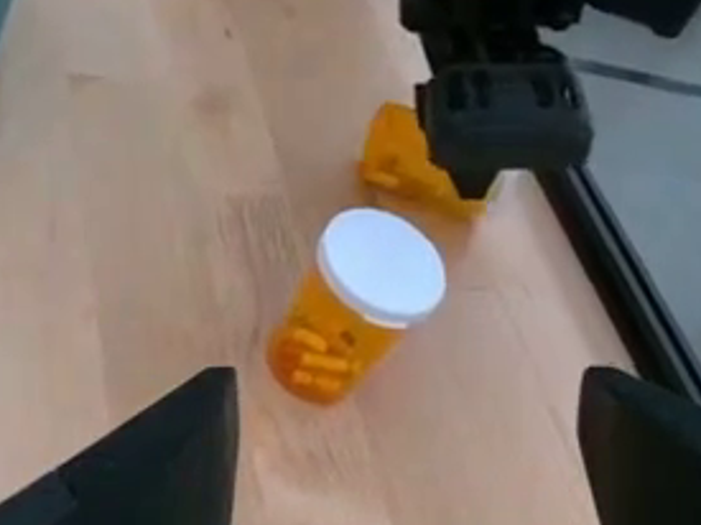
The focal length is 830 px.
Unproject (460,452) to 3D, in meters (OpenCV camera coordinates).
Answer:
(0.042, 0.074, 0.323)

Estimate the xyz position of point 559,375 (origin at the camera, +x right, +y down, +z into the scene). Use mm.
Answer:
(93, 51, 373)

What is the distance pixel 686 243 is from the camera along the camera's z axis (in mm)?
2172

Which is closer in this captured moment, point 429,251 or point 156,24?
point 429,251

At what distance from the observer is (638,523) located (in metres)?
0.091

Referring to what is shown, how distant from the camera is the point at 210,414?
8.9 cm

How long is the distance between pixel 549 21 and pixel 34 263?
21.1 cm

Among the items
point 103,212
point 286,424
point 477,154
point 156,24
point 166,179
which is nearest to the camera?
point 477,154

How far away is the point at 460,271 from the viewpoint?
0.388 metres

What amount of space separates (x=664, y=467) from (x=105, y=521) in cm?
5.5

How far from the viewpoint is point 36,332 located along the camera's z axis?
0.911 feet

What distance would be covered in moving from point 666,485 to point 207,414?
0.157 feet

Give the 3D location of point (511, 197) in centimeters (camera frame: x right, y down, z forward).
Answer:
(8.5, -3.5, 44.3)

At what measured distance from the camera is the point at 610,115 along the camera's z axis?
2.409 m

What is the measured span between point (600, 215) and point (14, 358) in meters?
0.301

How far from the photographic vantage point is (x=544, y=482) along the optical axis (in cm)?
33.1

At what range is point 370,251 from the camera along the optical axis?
27.4 cm

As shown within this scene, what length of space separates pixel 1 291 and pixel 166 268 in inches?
2.44

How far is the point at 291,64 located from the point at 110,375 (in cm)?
21.7

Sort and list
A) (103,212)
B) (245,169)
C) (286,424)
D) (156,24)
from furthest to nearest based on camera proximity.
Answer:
(156,24) > (245,169) > (103,212) > (286,424)

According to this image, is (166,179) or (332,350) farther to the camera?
(166,179)

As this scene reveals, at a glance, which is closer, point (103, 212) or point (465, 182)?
point (465, 182)

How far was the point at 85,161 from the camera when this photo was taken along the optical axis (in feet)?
1.093
